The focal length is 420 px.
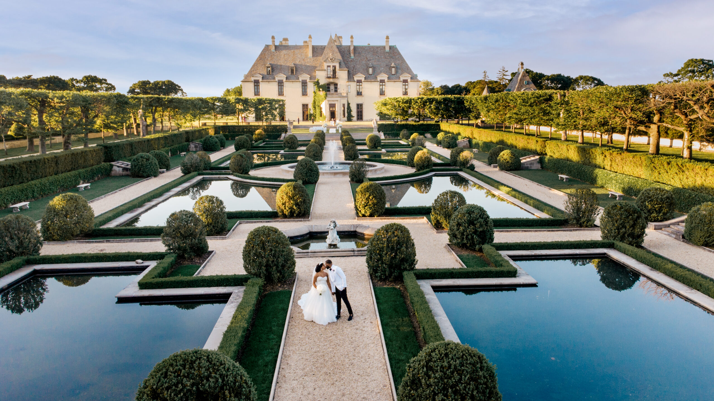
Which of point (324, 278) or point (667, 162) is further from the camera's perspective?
point (667, 162)

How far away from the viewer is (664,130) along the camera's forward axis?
30.9 m

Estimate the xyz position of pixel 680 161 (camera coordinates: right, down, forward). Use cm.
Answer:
(1189, -142, 1541)

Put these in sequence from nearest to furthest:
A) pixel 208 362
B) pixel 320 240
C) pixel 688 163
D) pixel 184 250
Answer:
pixel 208 362, pixel 184 250, pixel 320 240, pixel 688 163

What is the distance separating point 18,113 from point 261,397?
2871 centimetres

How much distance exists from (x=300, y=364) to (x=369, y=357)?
977 millimetres

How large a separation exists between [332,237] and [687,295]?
24.9 feet

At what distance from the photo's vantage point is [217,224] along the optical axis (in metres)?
11.9

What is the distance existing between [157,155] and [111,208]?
9264mm

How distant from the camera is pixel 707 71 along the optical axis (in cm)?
3653

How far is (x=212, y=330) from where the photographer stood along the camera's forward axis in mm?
6770

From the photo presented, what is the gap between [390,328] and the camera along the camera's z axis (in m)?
6.84

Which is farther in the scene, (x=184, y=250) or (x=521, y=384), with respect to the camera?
(x=184, y=250)

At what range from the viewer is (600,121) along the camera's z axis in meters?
24.8

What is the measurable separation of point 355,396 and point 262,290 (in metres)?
3.54

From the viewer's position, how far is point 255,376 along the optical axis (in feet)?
18.2

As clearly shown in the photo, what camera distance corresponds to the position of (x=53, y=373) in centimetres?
575

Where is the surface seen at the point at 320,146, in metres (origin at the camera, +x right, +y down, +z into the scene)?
(-2.70, -3.95, 30.80)

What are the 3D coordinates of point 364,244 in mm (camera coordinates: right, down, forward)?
(203, 1213, 11484)

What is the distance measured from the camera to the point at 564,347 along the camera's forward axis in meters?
6.34

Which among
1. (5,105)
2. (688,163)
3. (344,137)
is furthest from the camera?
(344,137)

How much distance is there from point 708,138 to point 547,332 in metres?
21.0

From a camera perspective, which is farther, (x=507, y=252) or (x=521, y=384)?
(x=507, y=252)
